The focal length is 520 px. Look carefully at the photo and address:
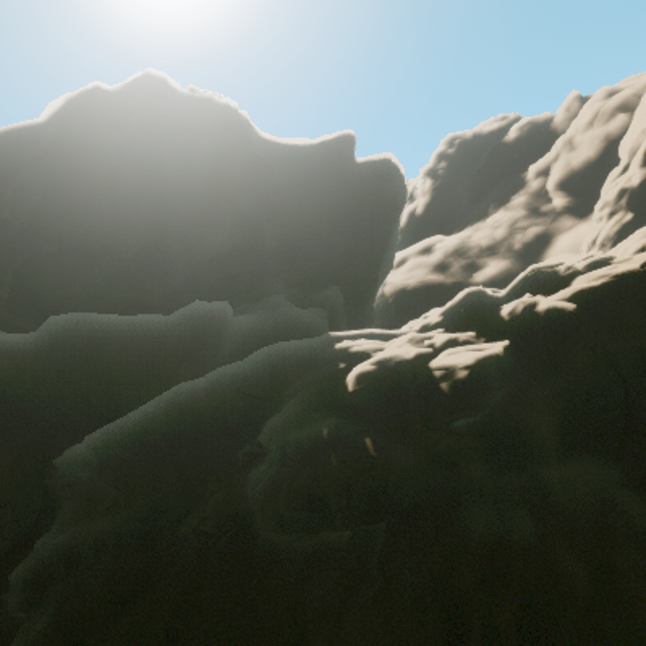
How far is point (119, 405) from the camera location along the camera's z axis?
68.9 ft

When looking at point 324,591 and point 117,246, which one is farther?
point 117,246

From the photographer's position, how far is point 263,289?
3603 centimetres

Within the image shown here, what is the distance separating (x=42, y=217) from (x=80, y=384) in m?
18.2

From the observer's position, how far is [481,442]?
13442 millimetres

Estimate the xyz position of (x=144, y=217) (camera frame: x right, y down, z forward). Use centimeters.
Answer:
(-1167, -708, 3709)

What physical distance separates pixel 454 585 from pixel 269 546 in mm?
5428

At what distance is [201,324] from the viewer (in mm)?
24586

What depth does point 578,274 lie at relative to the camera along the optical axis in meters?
16.1

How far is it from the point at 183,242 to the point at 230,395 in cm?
2444

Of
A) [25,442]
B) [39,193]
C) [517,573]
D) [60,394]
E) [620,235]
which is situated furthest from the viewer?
[620,235]

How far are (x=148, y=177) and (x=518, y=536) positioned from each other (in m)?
33.2

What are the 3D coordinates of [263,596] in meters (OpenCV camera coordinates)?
(-1.42, 6.92, 13.46)

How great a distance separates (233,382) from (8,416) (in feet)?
24.8

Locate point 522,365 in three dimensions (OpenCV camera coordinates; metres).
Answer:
(5.92, 1.25, 14.63)

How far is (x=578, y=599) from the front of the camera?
10354 millimetres

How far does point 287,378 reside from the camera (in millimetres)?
16861

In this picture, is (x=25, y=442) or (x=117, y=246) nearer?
(x=25, y=442)

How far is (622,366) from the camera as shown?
49.5 ft

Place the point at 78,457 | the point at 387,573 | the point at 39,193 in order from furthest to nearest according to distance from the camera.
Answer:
the point at 39,193 > the point at 78,457 > the point at 387,573

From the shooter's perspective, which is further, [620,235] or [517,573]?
[620,235]

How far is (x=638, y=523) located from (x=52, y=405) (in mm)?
18620

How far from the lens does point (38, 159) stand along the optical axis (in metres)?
36.5
